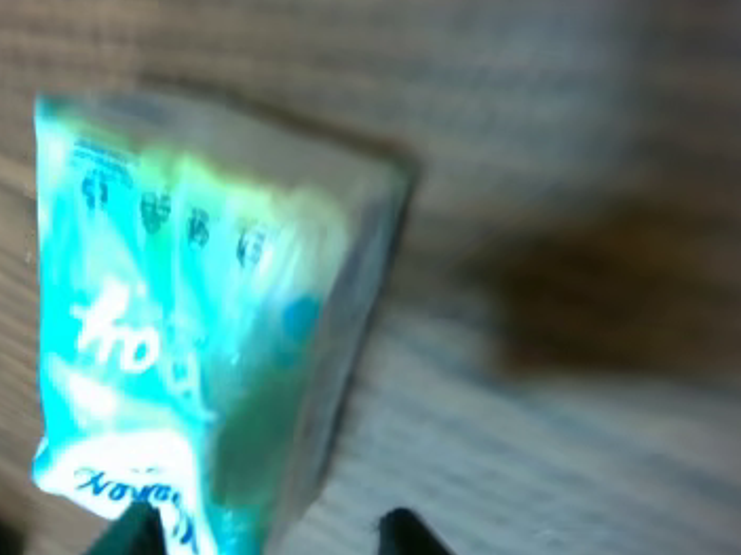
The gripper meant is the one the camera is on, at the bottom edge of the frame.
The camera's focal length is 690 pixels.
How far apart sideways are the gripper tips and the green-and-blue plastic packet near [220, 220], and in what direction?
Answer: 0.8cm left
how far up or down should you move the gripper, in its own frame, to line up on the green-and-blue plastic packet near [220, 220]?
Answer: 4.4cm up
